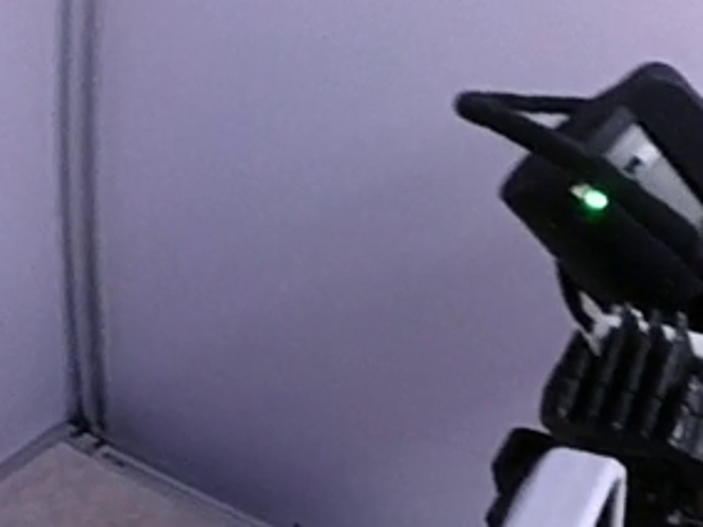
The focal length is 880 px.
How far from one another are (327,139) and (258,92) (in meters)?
0.070

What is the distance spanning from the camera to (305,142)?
666mm

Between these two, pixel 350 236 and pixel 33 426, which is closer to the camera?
pixel 350 236

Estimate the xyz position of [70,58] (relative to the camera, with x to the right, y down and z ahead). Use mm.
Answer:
(-249, -181, 733)

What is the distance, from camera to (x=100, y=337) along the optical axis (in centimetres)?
85.7

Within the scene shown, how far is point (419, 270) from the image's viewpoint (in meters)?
0.655

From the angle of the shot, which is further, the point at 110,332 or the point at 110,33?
the point at 110,332

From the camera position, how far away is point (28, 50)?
0.701 metres

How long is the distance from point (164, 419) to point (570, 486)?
782 mm

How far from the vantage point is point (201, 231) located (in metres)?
0.748

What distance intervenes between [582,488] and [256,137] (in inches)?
23.63

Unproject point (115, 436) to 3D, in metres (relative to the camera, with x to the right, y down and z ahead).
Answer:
(-0.255, 0.182, 0.903)

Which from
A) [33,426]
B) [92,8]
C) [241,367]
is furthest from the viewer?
[33,426]

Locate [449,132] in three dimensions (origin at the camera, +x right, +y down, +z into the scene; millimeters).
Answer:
(67, -92, 606)

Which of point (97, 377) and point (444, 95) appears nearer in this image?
point (444, 95)

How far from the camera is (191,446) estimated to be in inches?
33.34

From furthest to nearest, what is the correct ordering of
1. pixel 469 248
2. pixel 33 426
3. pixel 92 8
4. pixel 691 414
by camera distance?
pixel 33 426 > pixel 92 8 > pixel 469 248 > pixel 691 414

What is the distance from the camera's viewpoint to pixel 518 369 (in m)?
0.640

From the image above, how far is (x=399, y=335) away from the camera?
0.683 meters

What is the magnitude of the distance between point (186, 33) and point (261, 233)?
0.575 ft

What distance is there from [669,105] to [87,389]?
745 mm

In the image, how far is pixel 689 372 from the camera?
14.7cm
